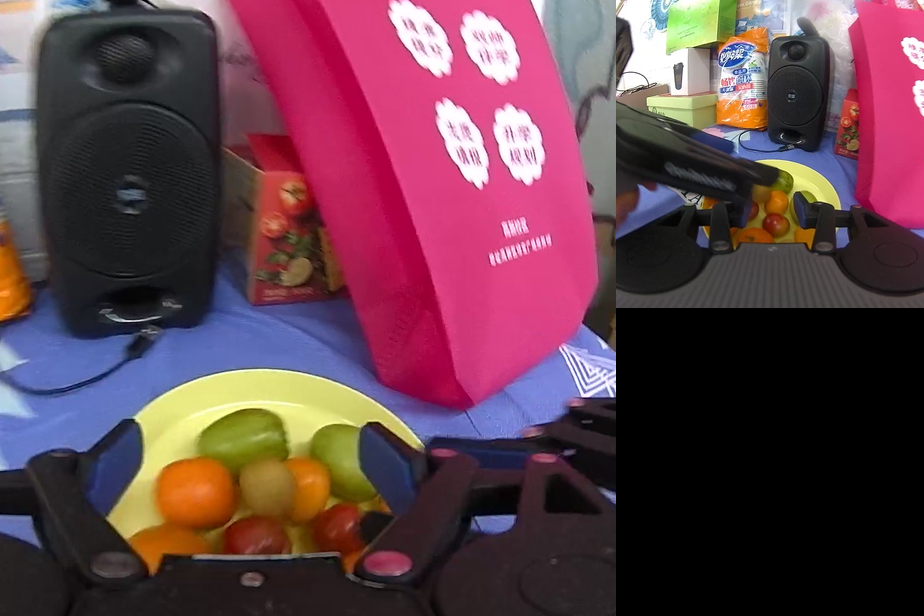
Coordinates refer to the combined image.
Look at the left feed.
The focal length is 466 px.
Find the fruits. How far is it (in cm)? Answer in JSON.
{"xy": [264, 485], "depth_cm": 20.5}
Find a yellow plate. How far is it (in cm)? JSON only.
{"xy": [295, 389], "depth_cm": 29.1}
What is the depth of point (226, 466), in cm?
22.2
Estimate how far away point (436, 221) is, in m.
0.272
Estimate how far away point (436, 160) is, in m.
0.285
